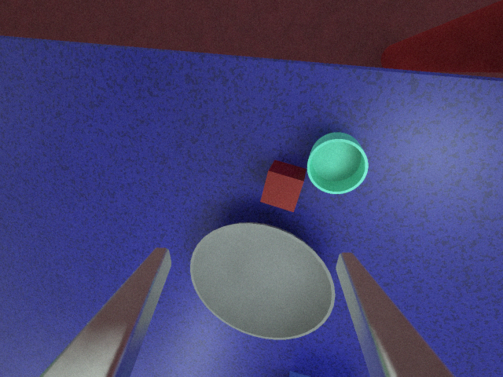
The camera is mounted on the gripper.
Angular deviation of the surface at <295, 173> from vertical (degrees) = 0
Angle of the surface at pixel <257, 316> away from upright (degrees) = 44
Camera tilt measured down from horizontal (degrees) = 62
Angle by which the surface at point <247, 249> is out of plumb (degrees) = 90
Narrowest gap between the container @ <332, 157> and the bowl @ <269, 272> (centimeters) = 4.8
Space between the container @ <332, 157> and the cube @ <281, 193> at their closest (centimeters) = 0.5
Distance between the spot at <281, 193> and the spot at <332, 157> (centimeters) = 5.3
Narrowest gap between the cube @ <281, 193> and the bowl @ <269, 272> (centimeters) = 1.9
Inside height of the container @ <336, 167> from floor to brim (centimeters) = 2.1
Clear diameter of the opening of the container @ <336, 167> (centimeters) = 4.1
